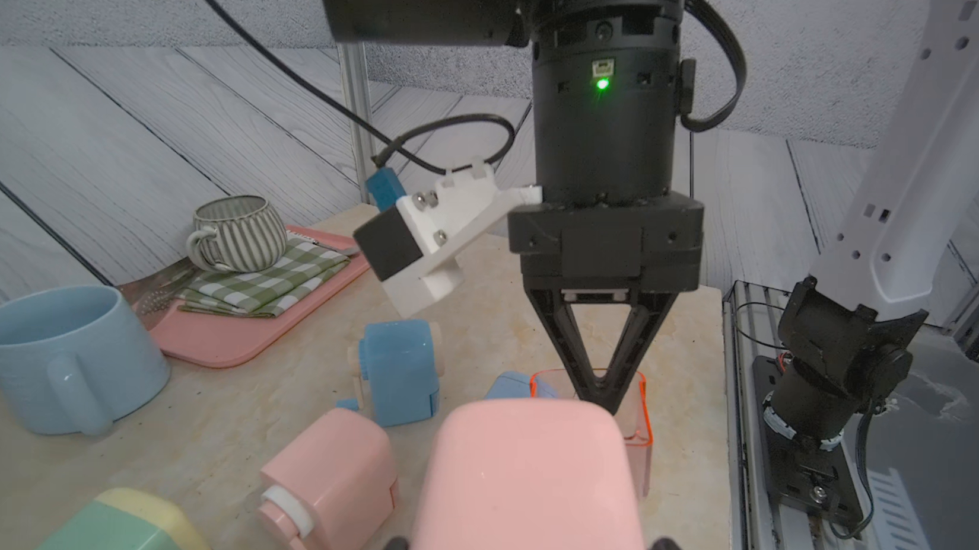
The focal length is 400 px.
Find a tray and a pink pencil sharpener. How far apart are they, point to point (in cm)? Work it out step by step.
Tray: pixel (210, 340), depth ≈ 42.4 cm
Pink pencil sharpener: pixel (329, 481), depth ≈ 23.1 cm
Gap in the image plane ≈ 23.0 cm
Depth gap = 42.4 − 23.1 = 19.3 cm
Distance = √(gap in the image plane² + depth gap²) = √(23.0² + 19.3²) = 30.0 cm
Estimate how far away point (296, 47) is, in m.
0.616
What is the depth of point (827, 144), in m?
0.528
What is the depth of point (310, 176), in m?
0.683
